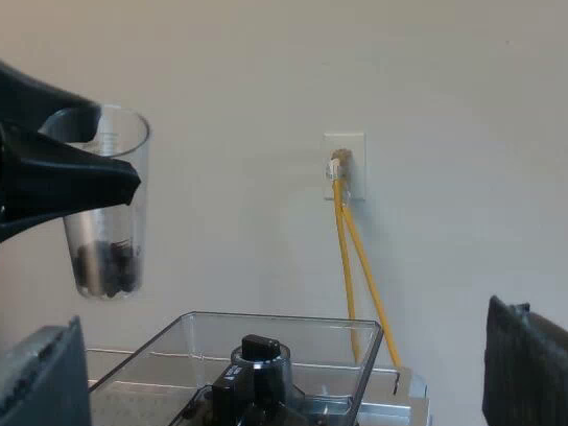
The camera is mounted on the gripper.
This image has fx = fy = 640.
Seen from the camera, the socket @ column 344, row 164 lies at a depth of 113.4 cm.
From the lens, the espresso machine @ column 397, row 411 is about 42.8 cm away.
The z-distance from the camera to pixel column 297, row 142 is 114.8 cm.
Pixel column 255, row 352 sits 38.2 cm from the camera.
The camera's distance to pixel column 57, row 46 comes out to 122.7 cm.
Going straight from the socket @ column 344, row 164 to the espresso machine @ column 397, row 411 covers 74.1 cm.
